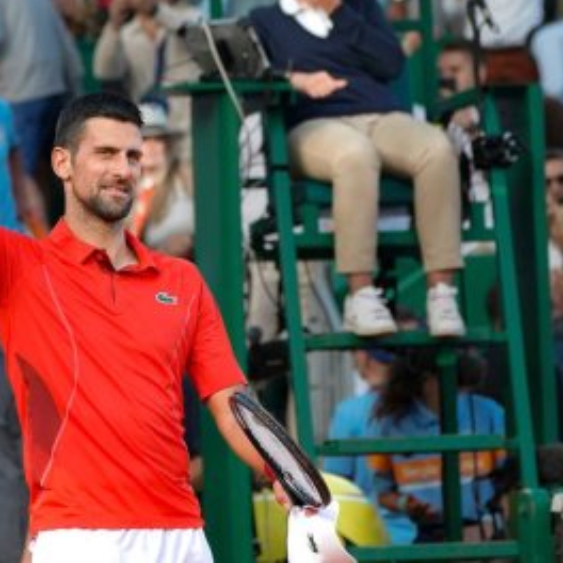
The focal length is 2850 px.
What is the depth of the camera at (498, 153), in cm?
1176.6
